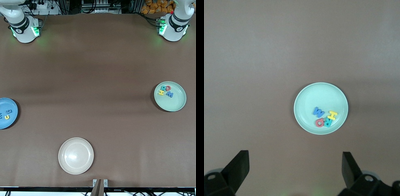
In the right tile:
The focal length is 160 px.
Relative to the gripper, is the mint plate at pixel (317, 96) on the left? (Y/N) N
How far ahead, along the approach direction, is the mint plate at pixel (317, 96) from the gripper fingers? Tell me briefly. Close to 438 mm.
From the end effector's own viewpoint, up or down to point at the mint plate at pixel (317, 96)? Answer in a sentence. Camera frame says up.
